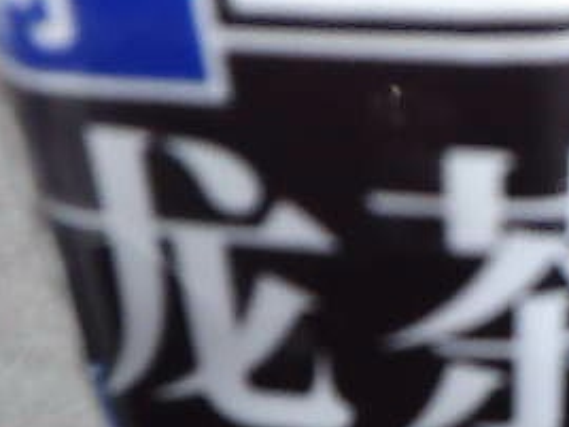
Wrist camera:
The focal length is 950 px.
**Question:** I want to know how far point (270, 283) is from the camera.
**Answer:** 5.5 centimeters

**Question:** Let me know the depth of point (319, 275).
**Answer:** 5.4 centimeters

**Question:** What's the distance from my viewpoint to point (376, 90)?
**Answer:** 4.9 centimeters

**Question:** Is point (5, 370) or point (45, 30) the nearer one?
**Answer:** point (45, 30)

**Question:** What's the depth of point (321, 347) in this frame?
**Answer:** 5.5 centimeters

**Question:** distance from camera to point (561, 185)?
**Answer:** 5.1 centimeters

